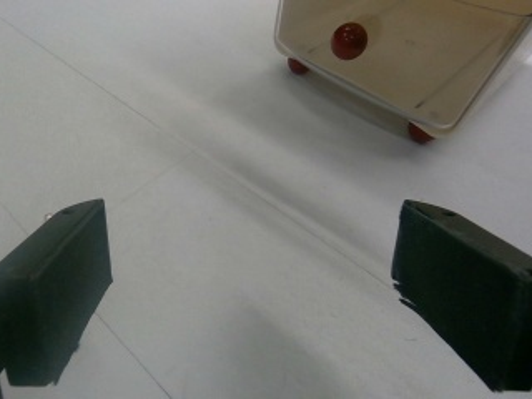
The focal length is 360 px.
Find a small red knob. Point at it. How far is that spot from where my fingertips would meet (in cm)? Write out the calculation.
Where the fingertips would meet: at (247, 220), depth ≈ 11.2 cm
Small red knob: at (349, 37), depth ≈ 17.6 cm
Forward = object depth - fingertip depth = 17.6 - 11.2 = 6.4 cm
Right of the fingertips ≈ 5.5 cm
Down from the fingertips ≈ -8.6 cm
Distance = sqrt(forward^2 + right^2 + down^2) = sqrt(6.4^2 + 5.5^2 + (-8.6)^2) = 12.0 cm
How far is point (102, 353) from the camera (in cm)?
13.8
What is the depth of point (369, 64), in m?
0.204
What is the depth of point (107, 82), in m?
0.245
